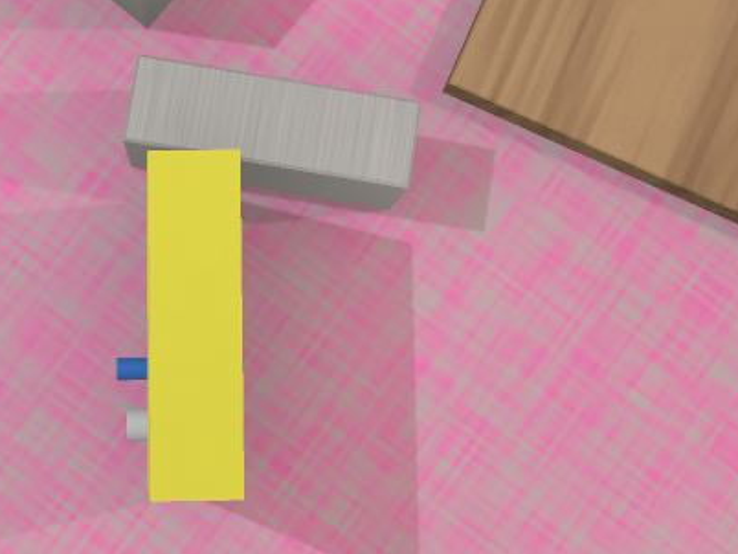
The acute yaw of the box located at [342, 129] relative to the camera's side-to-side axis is 9 deg.
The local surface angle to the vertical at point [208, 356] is 90 deg.
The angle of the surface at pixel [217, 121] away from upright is 90 deg.
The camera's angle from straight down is 9 deg.
